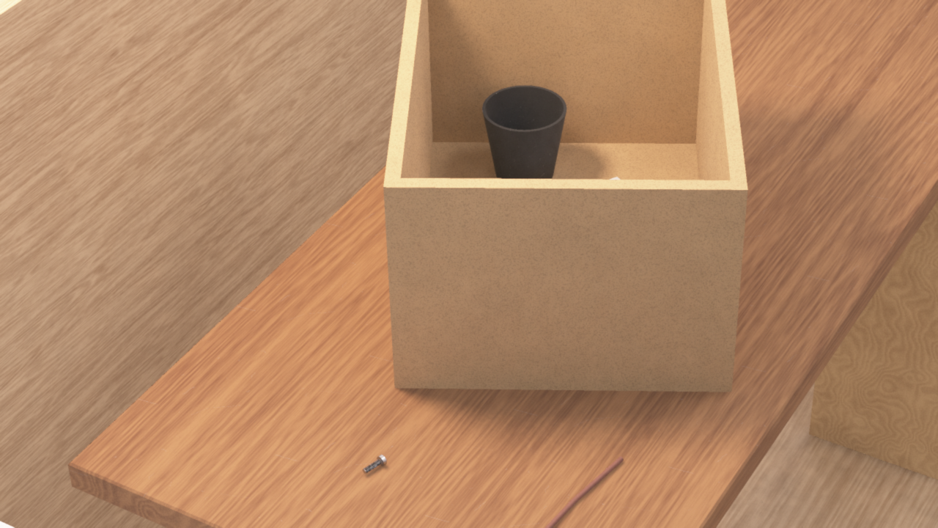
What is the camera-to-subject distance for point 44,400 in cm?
203.7

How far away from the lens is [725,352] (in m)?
1.76

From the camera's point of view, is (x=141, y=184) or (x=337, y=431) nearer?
(x=337, y=431)

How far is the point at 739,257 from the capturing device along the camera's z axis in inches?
66.98

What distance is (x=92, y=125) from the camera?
197.0 centimetres

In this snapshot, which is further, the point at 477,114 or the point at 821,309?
the point at 477,114

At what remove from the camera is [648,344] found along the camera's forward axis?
5.785 feet

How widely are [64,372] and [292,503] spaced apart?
0.46 metres

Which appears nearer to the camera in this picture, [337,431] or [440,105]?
[337,431]

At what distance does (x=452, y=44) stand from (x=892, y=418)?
120.8 cm

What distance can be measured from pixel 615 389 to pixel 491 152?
13.69 inches

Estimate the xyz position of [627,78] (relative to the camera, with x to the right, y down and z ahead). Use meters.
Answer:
(0.161, -0.189, 2.052)

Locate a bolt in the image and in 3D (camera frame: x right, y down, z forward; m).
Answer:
[376, 463], at (-0.079, 0.170, 1.719)

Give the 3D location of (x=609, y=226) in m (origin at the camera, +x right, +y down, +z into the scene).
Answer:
(0.117, -0.032, 1.687)

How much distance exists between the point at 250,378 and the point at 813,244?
56.3 centimetres

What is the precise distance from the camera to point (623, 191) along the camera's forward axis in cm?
166.5

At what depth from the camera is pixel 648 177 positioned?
2.05 metres

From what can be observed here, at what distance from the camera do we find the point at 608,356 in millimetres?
1773
